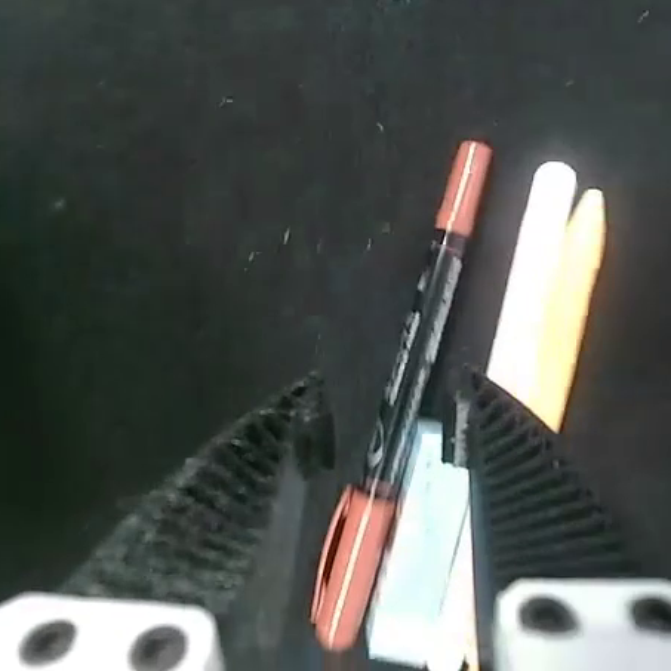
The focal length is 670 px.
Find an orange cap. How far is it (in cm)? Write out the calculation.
Position in the image: (468, 171)
Opposite edges: (452, 231), (476, 141)
Size in the image = sqrt((476 - 452)^2 + (231 - 141)^2) = 93 px
Real size ≈ 2.6 cm
Depth = focal length * real size / size in the image = 670 * 2.6 / 93 = 18.7 cm
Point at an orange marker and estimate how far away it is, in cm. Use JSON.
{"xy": [360, 526], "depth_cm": 17.7}
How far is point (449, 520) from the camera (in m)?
0.180
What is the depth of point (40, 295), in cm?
18.3
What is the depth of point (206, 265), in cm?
18.5
